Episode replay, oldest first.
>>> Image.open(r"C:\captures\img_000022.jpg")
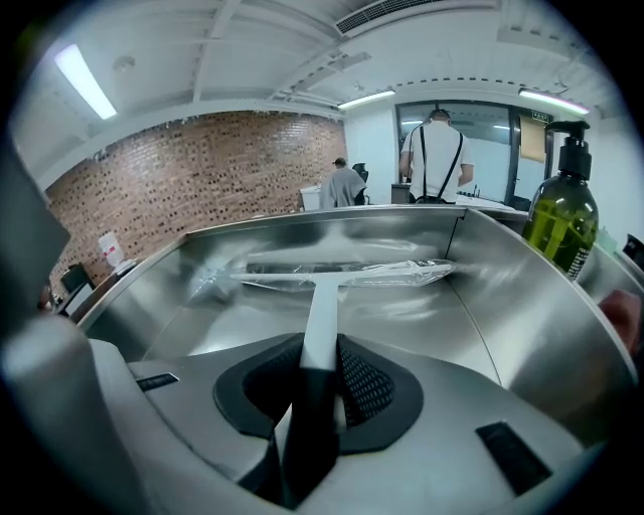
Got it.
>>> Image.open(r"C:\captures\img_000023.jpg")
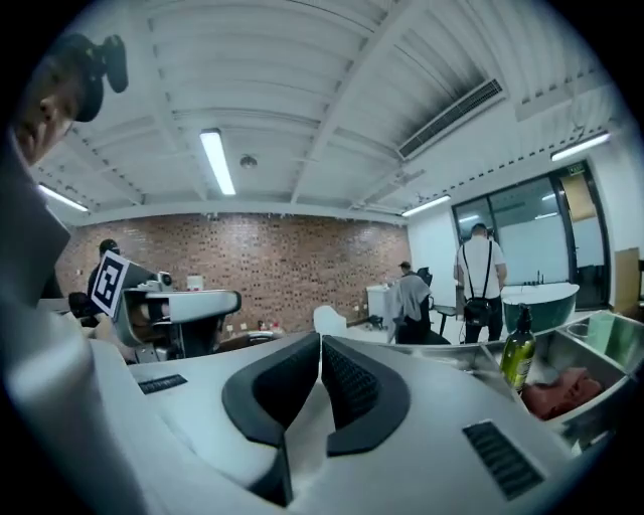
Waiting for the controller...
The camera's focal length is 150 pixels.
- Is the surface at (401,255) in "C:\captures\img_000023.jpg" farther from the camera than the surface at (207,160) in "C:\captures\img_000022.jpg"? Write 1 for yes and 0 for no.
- 1
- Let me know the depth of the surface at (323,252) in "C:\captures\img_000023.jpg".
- 4.67 m
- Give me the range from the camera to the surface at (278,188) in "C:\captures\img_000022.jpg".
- 4.08 m
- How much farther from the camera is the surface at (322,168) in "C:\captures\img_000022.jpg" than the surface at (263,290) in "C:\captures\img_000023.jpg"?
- 1.10 m
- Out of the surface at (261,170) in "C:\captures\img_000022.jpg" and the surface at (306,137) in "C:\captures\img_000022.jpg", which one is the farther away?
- The surface at (306,137) in "C:\captures\img_000022.jpg"
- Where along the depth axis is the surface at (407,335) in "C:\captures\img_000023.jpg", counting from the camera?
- 1.87 m
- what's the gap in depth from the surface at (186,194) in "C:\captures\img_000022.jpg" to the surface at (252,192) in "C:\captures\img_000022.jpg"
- 1.05 m
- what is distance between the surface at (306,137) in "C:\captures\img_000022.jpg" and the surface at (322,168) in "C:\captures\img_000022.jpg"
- 1.22 m
